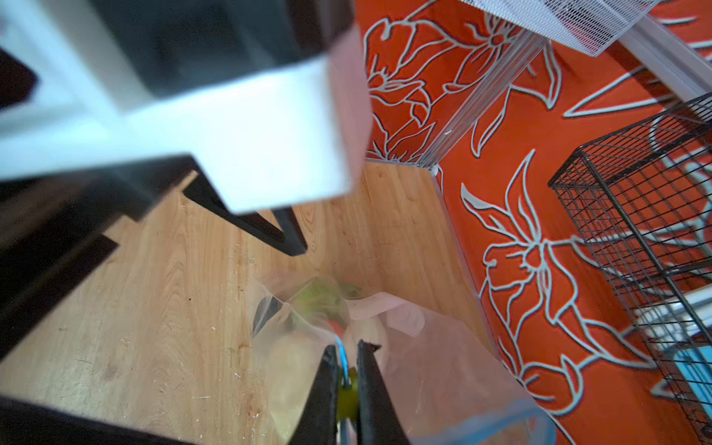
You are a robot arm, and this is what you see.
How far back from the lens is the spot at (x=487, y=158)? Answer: 548 mm.
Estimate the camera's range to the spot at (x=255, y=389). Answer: 334 mm.
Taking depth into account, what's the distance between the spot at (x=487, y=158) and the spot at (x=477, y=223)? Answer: 134 mm.
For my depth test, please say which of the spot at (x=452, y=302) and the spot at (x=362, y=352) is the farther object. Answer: The spot at (x=452, y=302).
